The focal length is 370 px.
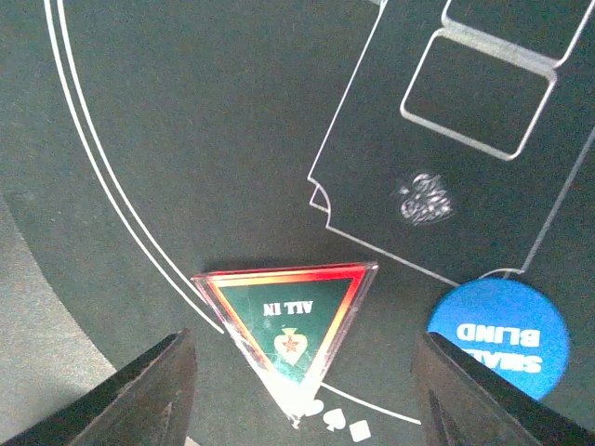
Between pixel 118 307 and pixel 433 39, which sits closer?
pixel 433 39

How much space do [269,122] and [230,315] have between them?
7.8 centimetres

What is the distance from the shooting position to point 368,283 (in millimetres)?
139

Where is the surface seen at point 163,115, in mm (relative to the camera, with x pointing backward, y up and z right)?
(-146, 44, -52)

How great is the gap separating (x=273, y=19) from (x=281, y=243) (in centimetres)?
8.6

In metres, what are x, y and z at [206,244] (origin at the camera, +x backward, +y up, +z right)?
(-0.147, -0.008, -0.035)

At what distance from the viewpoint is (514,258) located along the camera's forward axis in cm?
13.2

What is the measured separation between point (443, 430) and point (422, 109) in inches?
4.10

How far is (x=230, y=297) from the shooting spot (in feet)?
0.480

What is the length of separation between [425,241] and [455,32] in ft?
0.250

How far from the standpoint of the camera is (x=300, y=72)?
0.138 metres

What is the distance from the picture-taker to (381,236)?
13.8 cm

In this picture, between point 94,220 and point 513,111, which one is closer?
point 513,111

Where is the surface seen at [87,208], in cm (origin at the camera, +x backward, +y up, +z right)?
(-15.2, 0.7, -8.7)

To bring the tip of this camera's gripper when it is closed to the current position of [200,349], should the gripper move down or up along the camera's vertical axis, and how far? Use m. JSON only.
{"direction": "down", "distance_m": 0.019}

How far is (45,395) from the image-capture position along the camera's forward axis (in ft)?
0.532

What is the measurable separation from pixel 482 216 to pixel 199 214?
108 millimetres

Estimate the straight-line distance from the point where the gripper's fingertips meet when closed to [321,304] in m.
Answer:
0.047

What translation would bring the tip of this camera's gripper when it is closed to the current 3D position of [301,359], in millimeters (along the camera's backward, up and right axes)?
(-49, -20, 0)

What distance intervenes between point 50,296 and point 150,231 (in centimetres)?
5.7

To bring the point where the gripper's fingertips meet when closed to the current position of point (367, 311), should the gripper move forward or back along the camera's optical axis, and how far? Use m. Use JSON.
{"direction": "forward", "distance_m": 0.045}

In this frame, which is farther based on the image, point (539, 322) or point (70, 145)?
point (70, 145)

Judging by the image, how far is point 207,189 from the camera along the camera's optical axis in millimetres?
145

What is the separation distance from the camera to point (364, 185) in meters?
0.137

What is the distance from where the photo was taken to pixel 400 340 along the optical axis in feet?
0.457
